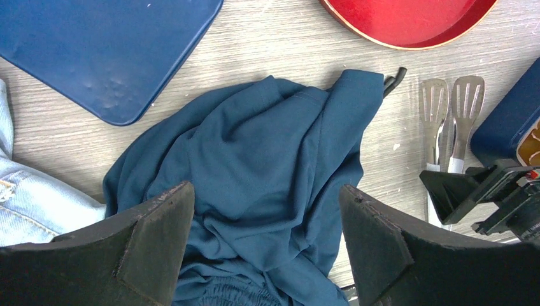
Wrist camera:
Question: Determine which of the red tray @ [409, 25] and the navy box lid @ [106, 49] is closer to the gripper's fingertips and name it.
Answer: The navy box lid.

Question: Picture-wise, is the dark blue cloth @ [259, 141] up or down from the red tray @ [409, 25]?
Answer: Down.

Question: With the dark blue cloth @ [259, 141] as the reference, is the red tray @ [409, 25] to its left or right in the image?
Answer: Right.

